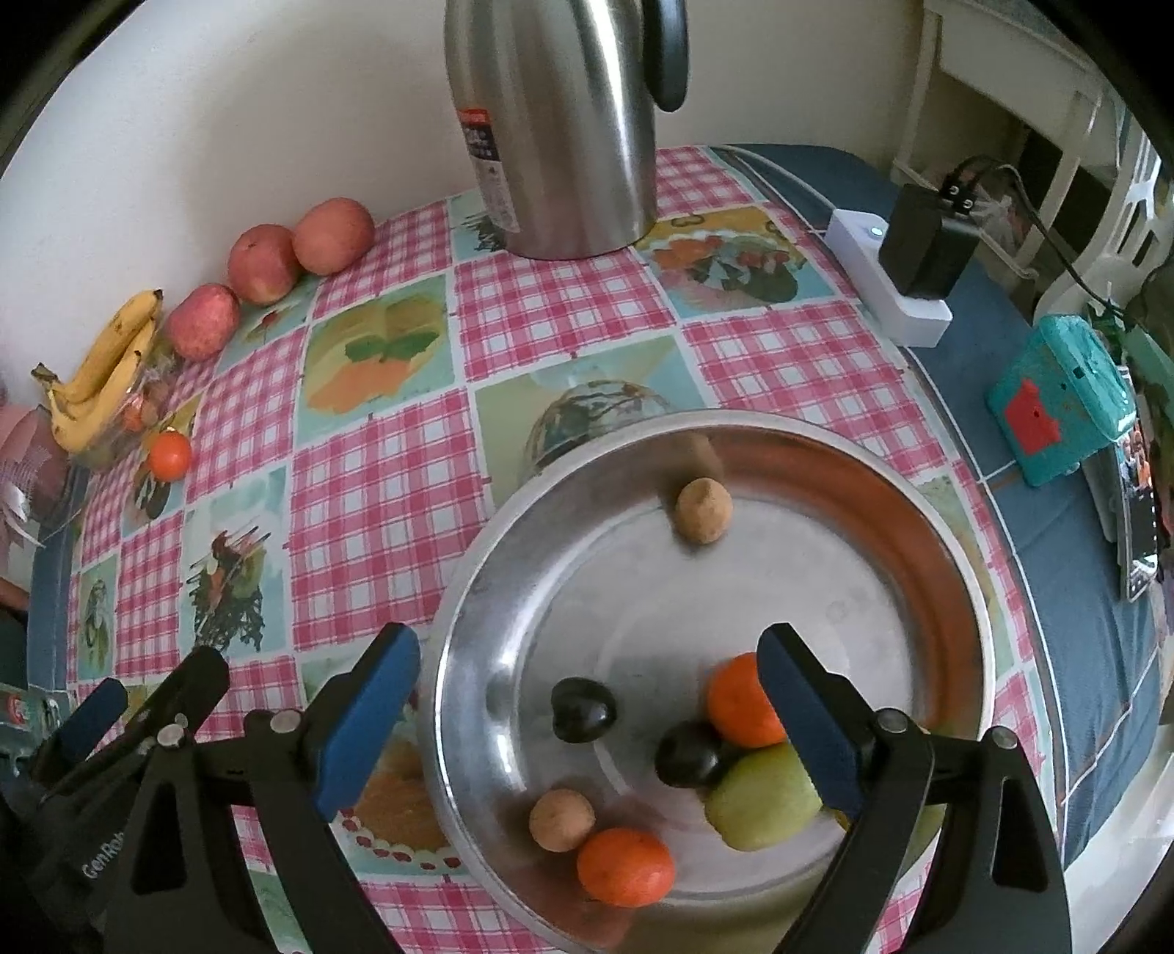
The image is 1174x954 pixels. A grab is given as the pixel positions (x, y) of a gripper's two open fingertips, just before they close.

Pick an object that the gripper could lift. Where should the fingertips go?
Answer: [[550, 658], [621, 754]]

